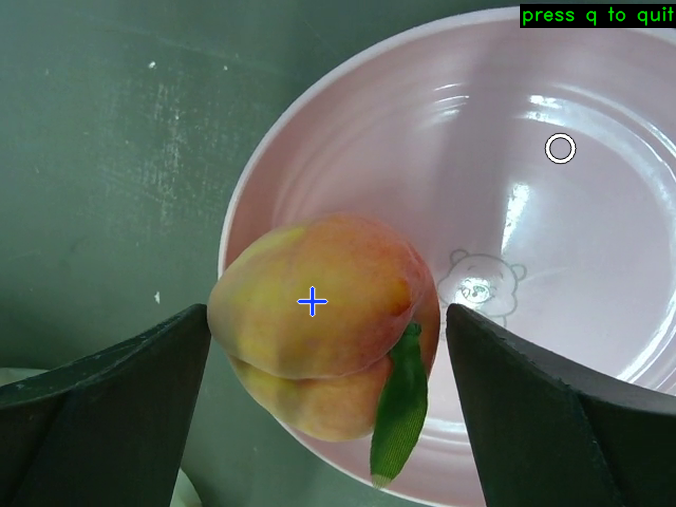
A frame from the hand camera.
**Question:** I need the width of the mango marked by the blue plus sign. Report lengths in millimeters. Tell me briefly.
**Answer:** Roughly 70 millimetres.

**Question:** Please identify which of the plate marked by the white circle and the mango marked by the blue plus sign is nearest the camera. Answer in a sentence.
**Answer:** The nearer one is the mango.

